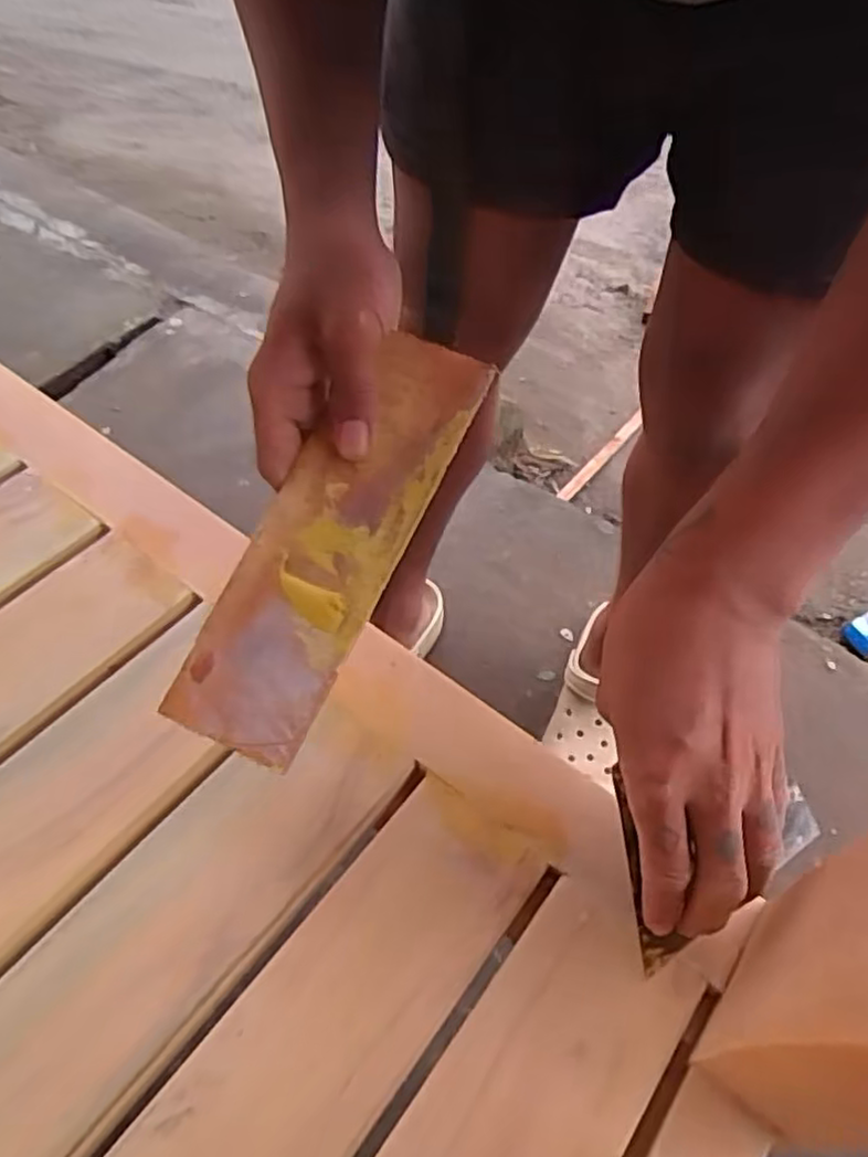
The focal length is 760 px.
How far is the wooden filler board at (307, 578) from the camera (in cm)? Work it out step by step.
Endpoints: (435, 345), (221, 744)
Physical size ≈ 19.8 cm
Apparent size = √((435 − 221)² + (744 − 345)²) = 453 px
Distance from the camera = focal length × physical size ÷ apparent size = 760 × 19.8 ÷ 453 = 33.2 cm
